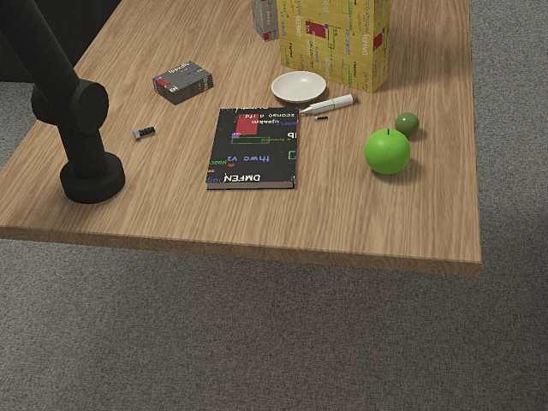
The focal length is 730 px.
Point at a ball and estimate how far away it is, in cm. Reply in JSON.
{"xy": [407, 123], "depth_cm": 116.3}
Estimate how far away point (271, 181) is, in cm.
110.6
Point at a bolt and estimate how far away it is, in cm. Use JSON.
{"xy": [142, 132], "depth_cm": 123.1}
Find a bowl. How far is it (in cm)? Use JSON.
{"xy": [298, 86], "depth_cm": 131.8}
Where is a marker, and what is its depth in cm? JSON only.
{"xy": [330, 104], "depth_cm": 125.2}
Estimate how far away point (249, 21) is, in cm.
152.5
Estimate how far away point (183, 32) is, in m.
1.51
